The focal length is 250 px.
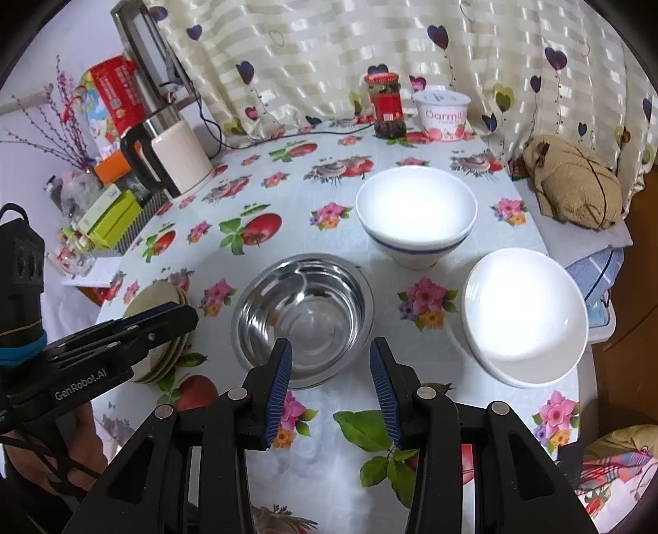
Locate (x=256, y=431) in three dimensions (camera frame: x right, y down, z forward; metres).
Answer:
(-0.022, 0.046, 0.064)

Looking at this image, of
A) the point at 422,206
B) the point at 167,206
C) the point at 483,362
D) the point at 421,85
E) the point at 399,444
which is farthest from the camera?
the point at 167,206

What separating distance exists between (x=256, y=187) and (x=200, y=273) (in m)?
0.200

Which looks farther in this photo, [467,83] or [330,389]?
[467,83]

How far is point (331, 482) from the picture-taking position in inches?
5.95

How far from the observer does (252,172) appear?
0.488m

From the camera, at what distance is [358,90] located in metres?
0.453

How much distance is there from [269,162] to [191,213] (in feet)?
0.654

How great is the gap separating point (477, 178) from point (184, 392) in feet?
1.574

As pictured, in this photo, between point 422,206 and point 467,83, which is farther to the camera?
point 467,83

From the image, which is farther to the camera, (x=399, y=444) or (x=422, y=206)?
(x=422, y=206)

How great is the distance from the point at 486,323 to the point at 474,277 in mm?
47

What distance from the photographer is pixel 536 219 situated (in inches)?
16.49

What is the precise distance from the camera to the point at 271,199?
39.6cm

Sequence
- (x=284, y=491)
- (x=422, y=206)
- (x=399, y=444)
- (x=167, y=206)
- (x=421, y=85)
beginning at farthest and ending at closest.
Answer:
(x=167, y=206) > (x=421, y=85) > (x=422, y=206) > (x=284, y=491) > (x=399, y=444)

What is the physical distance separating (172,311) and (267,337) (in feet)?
0.342

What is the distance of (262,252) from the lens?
0.323 meters

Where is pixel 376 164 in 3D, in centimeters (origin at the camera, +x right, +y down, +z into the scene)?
(7.9, -19.0, 38.5)

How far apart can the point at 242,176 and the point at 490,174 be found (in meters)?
0.476

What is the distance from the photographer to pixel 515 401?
0.146m

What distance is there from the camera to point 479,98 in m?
0.346

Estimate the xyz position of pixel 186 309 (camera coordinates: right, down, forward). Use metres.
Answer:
(-0.094, 0.020, 0.149)

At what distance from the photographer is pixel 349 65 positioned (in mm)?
407
